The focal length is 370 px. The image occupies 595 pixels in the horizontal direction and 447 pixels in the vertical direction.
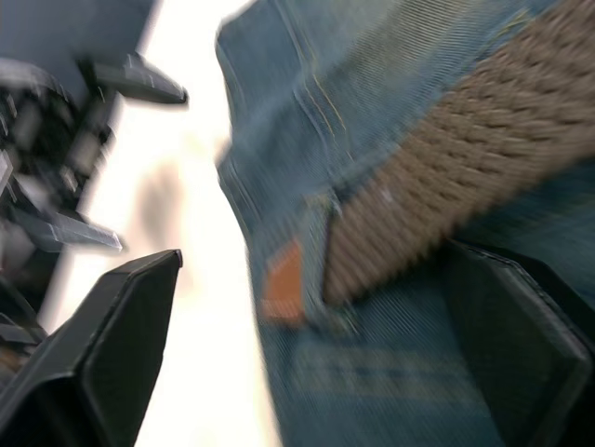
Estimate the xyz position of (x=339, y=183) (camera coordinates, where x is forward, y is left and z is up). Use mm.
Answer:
(131, -15, 13)

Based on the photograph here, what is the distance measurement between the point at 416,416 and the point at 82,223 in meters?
0.183

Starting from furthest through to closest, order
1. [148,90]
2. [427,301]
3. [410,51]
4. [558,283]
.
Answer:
1. [148,90]
2. [410,51]
3. [427,301]
4. [558,283]

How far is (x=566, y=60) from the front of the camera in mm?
66

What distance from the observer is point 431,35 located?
0.121m

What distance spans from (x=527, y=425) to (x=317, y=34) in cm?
17.8

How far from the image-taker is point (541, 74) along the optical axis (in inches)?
2.69

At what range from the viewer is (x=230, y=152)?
204 millimetres

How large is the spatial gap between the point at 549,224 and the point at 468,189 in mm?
23

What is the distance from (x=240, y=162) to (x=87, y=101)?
3.89 inches

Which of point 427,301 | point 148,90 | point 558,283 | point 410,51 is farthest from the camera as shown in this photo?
point 148,90

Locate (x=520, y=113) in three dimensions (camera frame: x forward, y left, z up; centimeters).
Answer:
(7.0, -4.3, 2.1)

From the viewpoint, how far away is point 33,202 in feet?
0.617

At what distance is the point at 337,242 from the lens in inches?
4.07

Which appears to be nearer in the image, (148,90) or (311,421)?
(311,421)

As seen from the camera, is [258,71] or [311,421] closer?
[311,421]

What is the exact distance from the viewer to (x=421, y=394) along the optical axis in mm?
86

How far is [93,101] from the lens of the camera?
0.207 meters

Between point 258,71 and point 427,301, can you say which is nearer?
point 427,301

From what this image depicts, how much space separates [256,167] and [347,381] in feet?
0.366

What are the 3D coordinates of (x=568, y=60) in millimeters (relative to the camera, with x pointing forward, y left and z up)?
(66, -49, 29)

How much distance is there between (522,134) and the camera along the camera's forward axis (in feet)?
0.228

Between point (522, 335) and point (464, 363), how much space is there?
24mm
